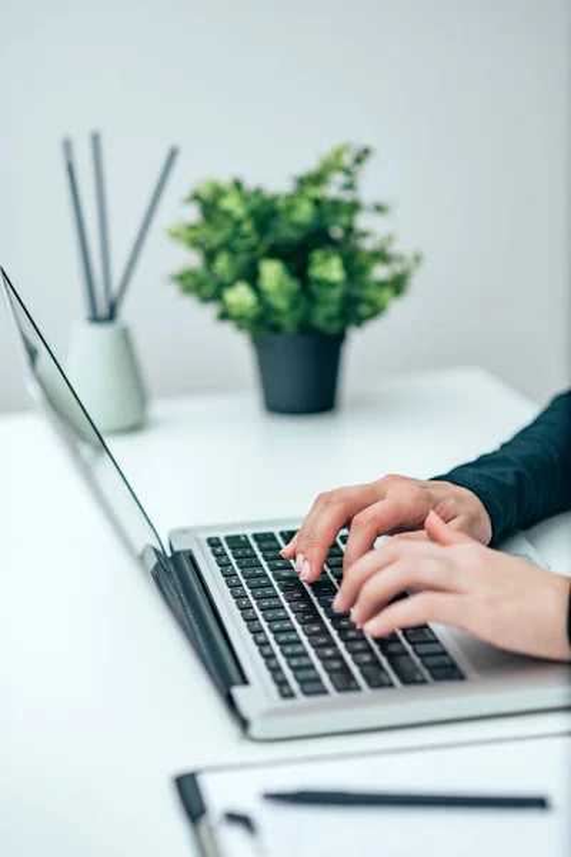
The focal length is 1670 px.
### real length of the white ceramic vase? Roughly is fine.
0.1 m.

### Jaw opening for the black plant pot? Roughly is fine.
0.1 m.

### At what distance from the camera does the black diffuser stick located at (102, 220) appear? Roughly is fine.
1.6 m.

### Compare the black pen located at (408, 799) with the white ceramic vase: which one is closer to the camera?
The black pen.

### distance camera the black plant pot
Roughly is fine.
1.6 m.

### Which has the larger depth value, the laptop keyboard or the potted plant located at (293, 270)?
The potted plant.

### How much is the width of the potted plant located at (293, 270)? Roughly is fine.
0.2 m.

